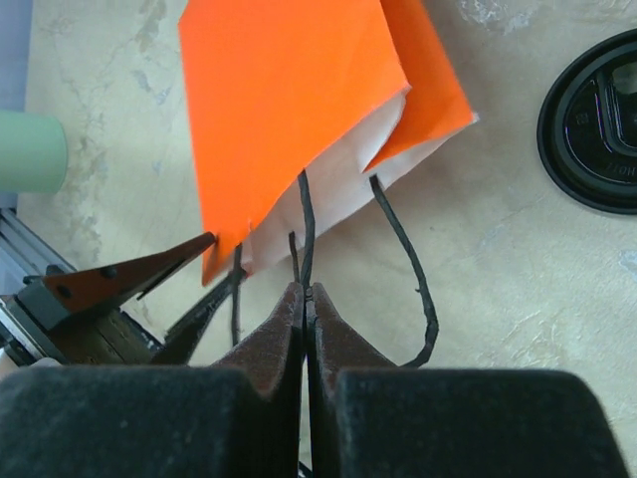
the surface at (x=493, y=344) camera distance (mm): 264
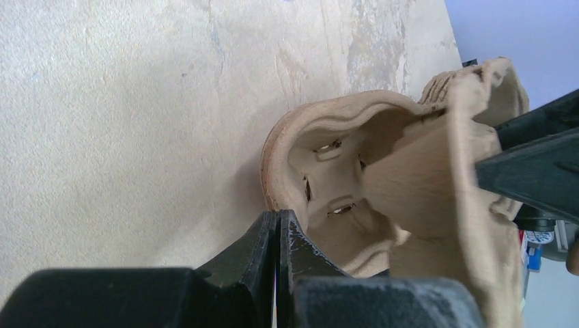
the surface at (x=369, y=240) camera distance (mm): 194
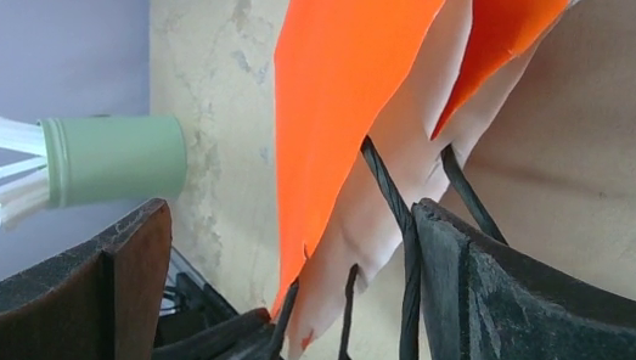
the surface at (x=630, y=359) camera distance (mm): 55
